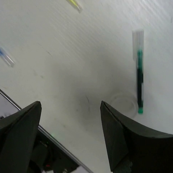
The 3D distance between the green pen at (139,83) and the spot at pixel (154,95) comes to 4 cm.
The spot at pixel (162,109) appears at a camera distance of 26 cm.
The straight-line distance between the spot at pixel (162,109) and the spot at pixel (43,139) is 27 cm.
